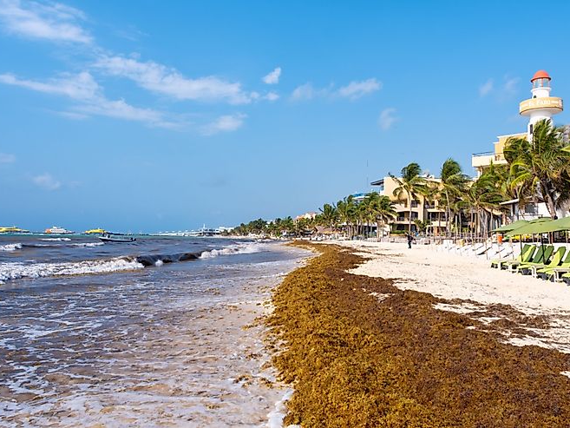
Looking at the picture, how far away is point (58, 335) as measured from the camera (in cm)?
832

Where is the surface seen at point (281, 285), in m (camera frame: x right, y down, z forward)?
(-0.10, 2.24, 14.88)

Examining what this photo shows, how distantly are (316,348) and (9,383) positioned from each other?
12.2 feet

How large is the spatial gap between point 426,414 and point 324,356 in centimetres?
200

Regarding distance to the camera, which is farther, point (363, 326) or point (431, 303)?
point (431, 303)

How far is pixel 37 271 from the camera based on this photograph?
811 inches

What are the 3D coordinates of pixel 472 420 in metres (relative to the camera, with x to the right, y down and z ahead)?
(1.51, 1.66, 3.75)

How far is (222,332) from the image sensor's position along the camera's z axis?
8.17 m

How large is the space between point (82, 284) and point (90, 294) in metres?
3.33

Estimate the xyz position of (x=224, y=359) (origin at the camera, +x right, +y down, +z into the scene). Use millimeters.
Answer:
(-822, 1984, 6461)

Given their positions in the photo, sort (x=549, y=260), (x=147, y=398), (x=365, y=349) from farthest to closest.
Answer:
(x=549, y=260) > (x=365, y=349) > (x=147, y=398)

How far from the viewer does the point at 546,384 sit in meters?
4.48

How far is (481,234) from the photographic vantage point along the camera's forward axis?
193 ft

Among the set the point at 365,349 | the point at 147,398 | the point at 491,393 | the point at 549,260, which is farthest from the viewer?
the point at 549,260

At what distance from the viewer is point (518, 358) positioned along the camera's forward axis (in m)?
5.29

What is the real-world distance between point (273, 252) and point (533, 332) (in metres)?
43.1

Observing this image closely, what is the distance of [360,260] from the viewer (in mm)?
25747

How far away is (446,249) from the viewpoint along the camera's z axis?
35.4 meters

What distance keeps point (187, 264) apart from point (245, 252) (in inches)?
808

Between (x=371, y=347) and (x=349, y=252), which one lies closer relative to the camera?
(x=371, y=347)

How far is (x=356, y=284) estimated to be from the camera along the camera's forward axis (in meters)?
13.6

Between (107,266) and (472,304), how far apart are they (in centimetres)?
1954
